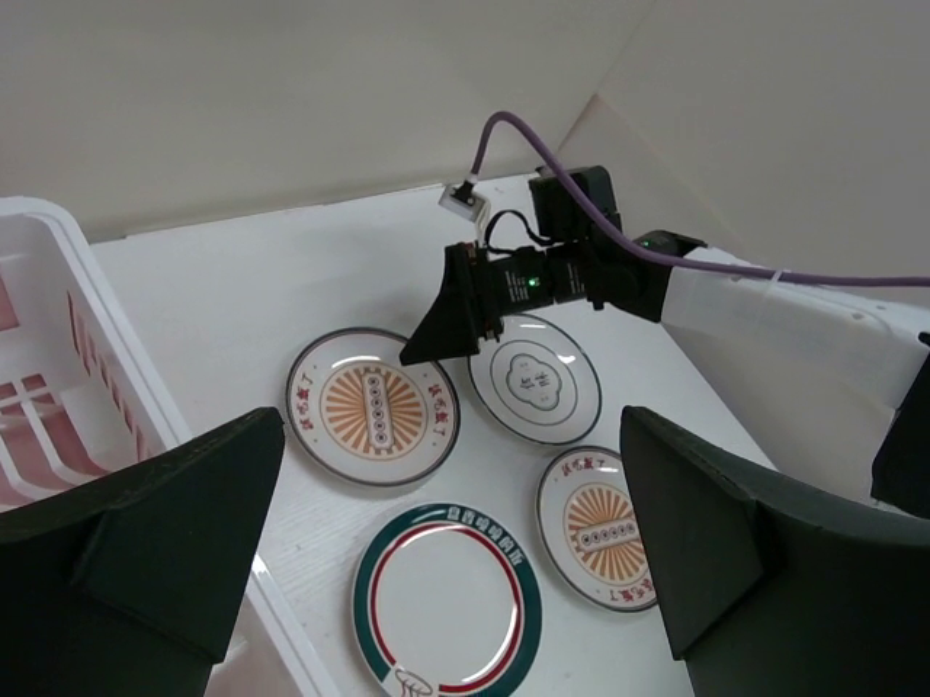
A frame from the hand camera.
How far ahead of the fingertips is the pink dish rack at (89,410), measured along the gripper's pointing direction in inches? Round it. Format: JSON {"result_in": 6}
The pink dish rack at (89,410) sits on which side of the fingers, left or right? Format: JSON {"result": "left"}
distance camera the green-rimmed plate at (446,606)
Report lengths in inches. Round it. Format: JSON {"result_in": 20}
